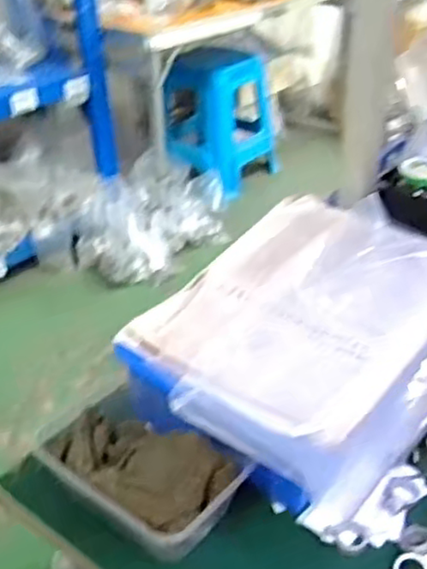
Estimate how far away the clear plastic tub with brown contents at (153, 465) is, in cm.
54.0
